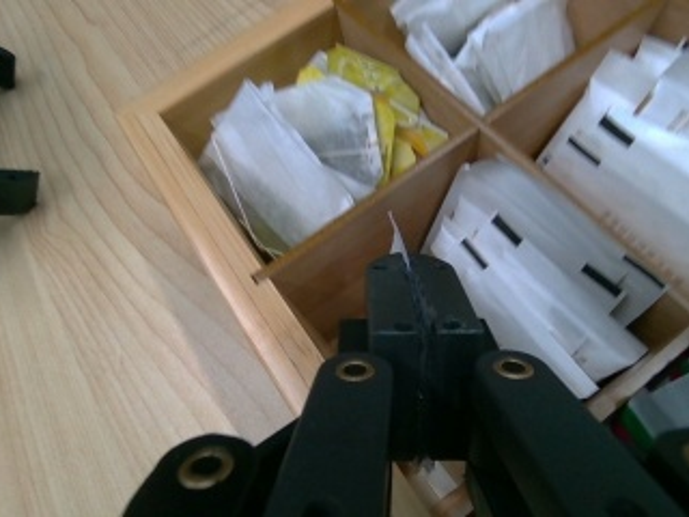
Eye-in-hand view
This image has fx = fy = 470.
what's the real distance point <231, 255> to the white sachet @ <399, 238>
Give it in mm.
About 48 millimetres.
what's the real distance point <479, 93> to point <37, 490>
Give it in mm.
About 215 millimetres.
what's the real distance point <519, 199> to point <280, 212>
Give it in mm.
About 67 millimetres.
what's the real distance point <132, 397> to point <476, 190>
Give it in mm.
About 155 millimetres.
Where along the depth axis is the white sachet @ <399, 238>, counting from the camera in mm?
About 136 millimetres.
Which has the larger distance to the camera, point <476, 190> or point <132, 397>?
Point <132, 397>.
